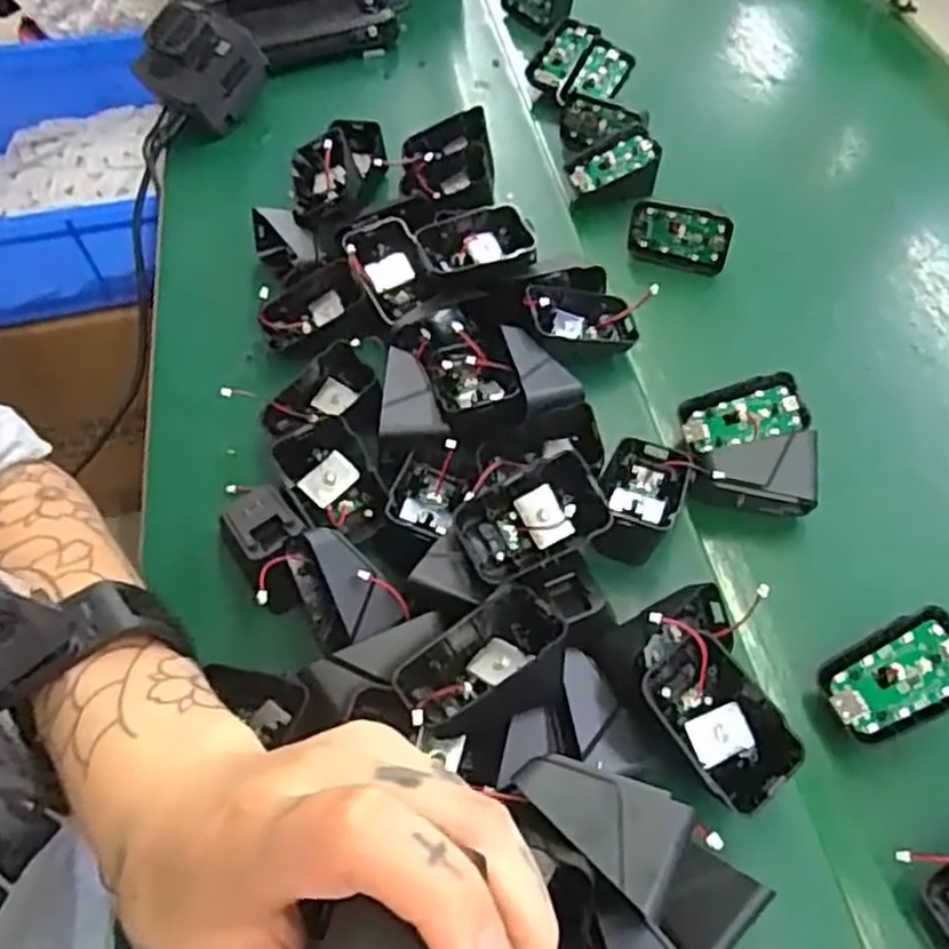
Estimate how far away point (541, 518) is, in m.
0.371
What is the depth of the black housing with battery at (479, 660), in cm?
34.7
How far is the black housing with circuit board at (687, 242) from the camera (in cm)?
55.6
